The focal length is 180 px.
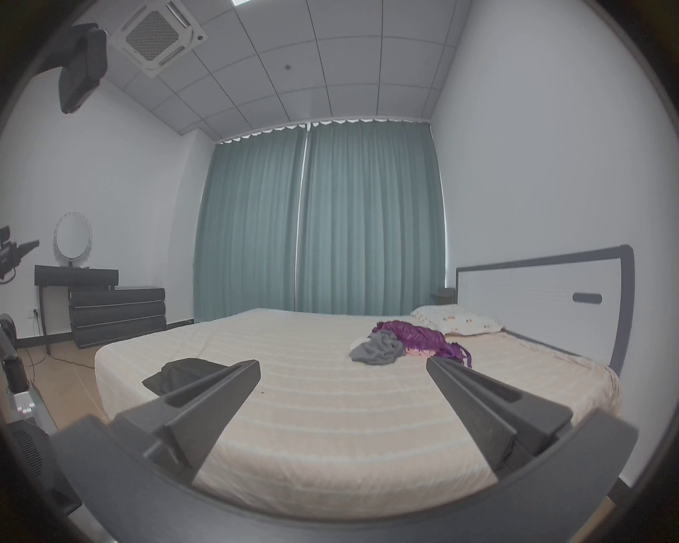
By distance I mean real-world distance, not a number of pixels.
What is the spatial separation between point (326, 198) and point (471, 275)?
168.0 centimetres

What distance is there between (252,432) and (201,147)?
11.183 ft

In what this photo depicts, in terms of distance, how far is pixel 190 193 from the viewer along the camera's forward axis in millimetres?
2032

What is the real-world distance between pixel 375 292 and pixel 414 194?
3.955 ft

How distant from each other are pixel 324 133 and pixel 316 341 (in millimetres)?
2511

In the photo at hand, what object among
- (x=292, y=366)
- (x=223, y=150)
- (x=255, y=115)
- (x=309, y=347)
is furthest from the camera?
(x=223, y=150)

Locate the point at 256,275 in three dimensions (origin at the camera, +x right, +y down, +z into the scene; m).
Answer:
(-0.988, 0.042, 2.096)

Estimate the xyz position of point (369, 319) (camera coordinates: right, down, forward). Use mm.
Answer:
(251, 397, 1491)

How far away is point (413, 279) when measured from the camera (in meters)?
1.909

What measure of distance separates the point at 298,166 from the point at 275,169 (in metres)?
0.322

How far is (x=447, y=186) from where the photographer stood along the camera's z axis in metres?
1.724

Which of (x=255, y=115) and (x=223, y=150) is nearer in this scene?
(x=255, y=115)

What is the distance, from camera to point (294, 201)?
207.7cm

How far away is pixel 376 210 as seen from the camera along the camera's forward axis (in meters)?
1.964

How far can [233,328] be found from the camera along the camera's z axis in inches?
40.08

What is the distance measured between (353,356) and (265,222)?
6.407 feet

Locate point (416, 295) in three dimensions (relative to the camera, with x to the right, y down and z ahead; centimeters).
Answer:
(84.6, 25.4, 190.4)

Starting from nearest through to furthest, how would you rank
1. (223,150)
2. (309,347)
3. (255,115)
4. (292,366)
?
1. (292,366)
2. (309,347)
3. (255,115)
4. (223,150)

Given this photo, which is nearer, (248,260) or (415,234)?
(415,234)

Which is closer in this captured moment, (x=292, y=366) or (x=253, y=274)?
(x=292, y=366)

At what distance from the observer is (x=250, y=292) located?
2.100m

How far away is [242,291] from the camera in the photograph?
211.7 centimetres

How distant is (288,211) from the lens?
2.079 m
